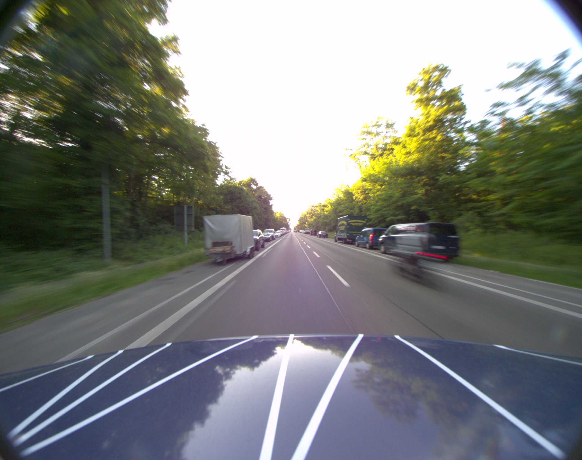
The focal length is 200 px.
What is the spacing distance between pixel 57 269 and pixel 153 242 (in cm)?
789

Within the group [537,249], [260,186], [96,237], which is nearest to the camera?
[537,249]

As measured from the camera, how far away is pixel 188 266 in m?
10.1

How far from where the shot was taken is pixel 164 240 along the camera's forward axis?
713 inches

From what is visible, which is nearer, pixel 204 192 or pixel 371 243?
pixel 371 243

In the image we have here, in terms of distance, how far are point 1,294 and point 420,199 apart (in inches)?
1090

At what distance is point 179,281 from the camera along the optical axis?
7254 millimetres

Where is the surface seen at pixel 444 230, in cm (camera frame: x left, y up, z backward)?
(-711, 10, -958)

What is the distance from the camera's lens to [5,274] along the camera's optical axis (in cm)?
715

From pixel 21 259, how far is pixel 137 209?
43.8 feet

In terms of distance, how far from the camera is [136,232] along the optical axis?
1978 cm

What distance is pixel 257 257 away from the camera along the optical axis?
1315cm

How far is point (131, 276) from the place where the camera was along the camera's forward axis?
761 centimetres

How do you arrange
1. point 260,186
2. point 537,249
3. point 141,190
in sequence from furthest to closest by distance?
1. point 260,186
2. point 141,190
3. point 537,249

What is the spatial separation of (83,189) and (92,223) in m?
1.78

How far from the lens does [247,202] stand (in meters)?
37.1

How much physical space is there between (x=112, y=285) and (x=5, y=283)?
490 cm

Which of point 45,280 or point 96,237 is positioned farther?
point 96,237

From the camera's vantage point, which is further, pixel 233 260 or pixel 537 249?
pixel 233 260

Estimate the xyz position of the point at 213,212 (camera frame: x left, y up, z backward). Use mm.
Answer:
(11702, 2939, -30593)

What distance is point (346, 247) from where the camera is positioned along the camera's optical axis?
19590mm

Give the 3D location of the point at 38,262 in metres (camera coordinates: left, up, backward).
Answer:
(10.26, -1.21, -8.25)

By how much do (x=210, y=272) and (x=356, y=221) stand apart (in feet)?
55.9
